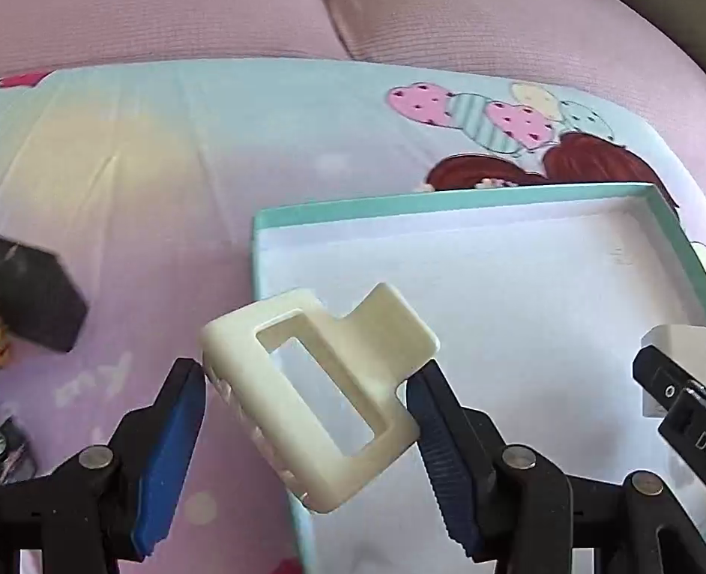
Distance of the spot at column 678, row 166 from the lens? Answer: about 377 mm
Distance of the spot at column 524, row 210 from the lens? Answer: about 268 mm
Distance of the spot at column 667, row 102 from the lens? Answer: about 518 mm
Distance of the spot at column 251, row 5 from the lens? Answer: about 405 mm
